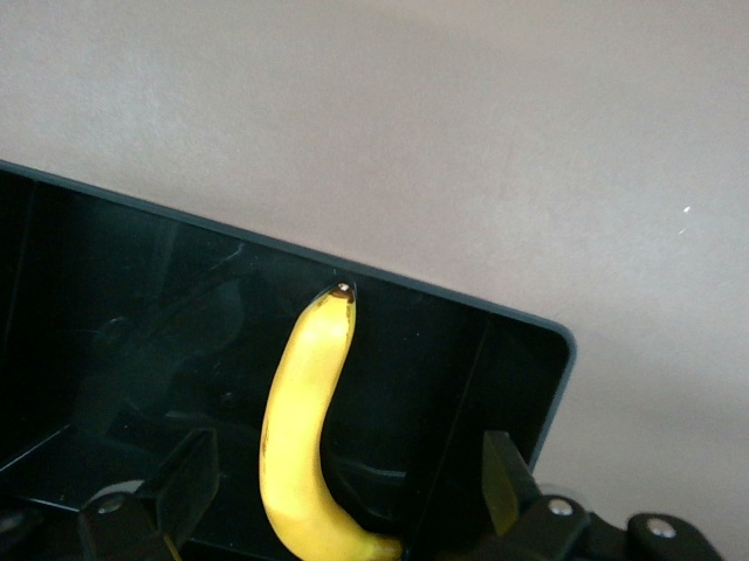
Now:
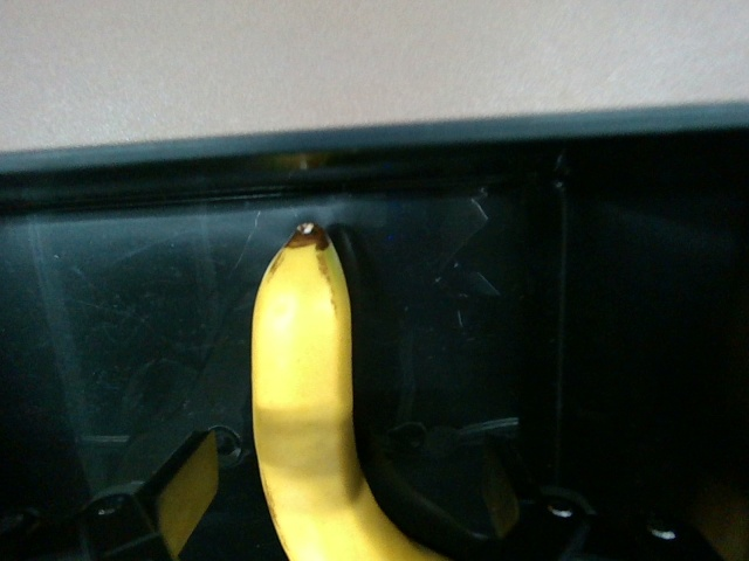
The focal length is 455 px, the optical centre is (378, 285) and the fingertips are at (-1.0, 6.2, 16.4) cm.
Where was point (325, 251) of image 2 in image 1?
[351, 305]
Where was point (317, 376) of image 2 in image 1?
[324, 375]
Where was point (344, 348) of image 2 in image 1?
[342, 364]
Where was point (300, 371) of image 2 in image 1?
[315, 368]
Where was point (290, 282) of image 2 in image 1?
[327, 315]
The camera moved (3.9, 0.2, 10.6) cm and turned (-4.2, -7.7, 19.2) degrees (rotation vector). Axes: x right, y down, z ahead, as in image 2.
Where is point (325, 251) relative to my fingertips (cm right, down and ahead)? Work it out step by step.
In image 1: (351, 305)
Lens distortion: small
With the camera's turn undone = (351, 305) rotated by (4.2, 7.7, -19.2) degrees = (414, 270)
Parallax in x = 414 - 325 = 89 px
Pixels from centre = 414 - 378 = 36 px
Depth = (focal length * move right - pixels from centre * move ahead) / parallax = (455 * 3.9 - 36 * 10.6) / 89 = (1774.5 - 381.6) / 89 = 1392.9 / 89 = 15.7 cm
Right of the camera = (x - centre x) * depth / focal length = (325 - 378) * 15.7 / 455 = -1.8 cm
Down from the camera = (y - centre y) * depth / focal length = (251 - 285) * 15.7 / 455 = -1.2 cm
Offset = (right, down, depth) - fingertips = (-1.8, -1.2, 15.7) - (-1.0, 6.2, 16.4) = (-0.8, -7.4, -0.7) cm
Is that point where the fingertips would close? no
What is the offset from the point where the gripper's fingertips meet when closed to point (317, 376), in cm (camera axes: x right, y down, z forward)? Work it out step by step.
In image 1: (324, 375)
Lens distortion: small
With the camera's turn undone = (324, 375) rotated by (4.2, 7.7, -19.2) degrees = (411, 344)
Parallax in x = 411 - 317 = 94 px
Pixels from centre = 411 - 378 = 33 px
Depth = (focal length * move right - pixels from centre * move ahead) / parallax = (455 * 3.9 - 33 * 10.6) / 94 = (1774.5 - 349.8) / 94 = 1424.7 / 94 = 15.2 cm
Right of the camera = (x - centre x) * depth / focal length = (317 - 378) * 15.2 / 455 = -2.0 cm
Down from the camera = (y - centre y) * depth / focal length = (376 - 285) * 15.2 / 455 = 3.0 cm
Offset = (right, down, depth) - fingertips = (-2.0, 3.0, 15.2) - (-1.0, 6.2, 16.4) = (-1.0, -3.2, -1.2) cm
Is that point where the fingertips would close? no
